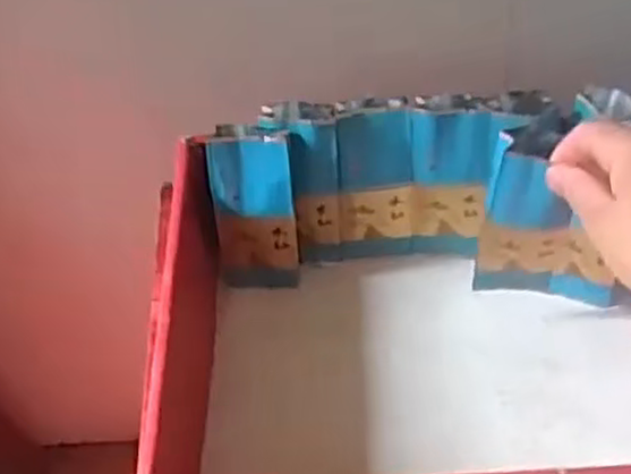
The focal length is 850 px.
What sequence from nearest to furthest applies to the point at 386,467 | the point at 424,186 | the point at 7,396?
the point at 386,467 → the point at 424,186 → the point at 7,396

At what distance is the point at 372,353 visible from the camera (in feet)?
1.994

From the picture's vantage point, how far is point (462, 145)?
1.963 ft

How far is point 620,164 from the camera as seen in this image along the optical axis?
1.409 feet

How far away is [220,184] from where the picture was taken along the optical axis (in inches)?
23.60

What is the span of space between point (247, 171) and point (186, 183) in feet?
0.146

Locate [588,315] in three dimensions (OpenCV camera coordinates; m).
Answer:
(0.199, 0.057, 0.603)

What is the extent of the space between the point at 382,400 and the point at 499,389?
82 millimetres

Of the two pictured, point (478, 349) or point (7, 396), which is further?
point (7, 396)

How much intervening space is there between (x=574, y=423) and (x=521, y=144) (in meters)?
0.191

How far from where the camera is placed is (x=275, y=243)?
622 mm

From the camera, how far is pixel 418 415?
576 mm

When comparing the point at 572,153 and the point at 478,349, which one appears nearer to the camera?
the point at 572,153

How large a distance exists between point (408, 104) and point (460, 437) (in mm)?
234

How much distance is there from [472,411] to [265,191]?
8.29 inches

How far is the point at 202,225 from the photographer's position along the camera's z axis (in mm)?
620

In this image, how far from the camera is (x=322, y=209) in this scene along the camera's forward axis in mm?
634

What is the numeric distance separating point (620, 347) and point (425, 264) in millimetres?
155

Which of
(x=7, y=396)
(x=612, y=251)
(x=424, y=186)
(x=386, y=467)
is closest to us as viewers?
(x=612, y=251)

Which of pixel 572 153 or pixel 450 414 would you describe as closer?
pixel 572 153

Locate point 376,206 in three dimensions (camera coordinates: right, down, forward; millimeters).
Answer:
(46, -22, 634)

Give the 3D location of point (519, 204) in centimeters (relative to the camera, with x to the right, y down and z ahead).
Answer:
(12.6, -2.0, 51.7)

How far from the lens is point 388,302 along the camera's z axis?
624 millimetres
